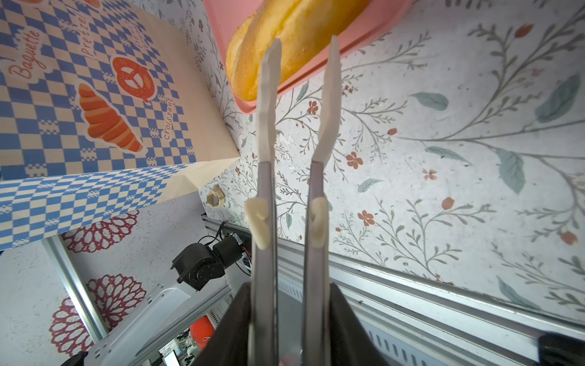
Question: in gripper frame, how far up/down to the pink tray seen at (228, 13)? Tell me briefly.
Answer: It's 0.151 m up in the gripper's frame.

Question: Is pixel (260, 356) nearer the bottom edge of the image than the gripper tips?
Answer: Yes.

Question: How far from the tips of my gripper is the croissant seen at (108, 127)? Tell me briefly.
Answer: The gap is 0.263 m.

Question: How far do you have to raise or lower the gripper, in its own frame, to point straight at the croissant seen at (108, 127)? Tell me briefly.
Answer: You'd move 0.032 m up.

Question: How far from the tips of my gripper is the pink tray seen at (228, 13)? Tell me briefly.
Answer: The gap is 0.337 m.

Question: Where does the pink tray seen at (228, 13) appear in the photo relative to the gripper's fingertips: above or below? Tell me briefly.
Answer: In the photo, the pink tray seen at (228, 13) is above the gripper's fingertips.

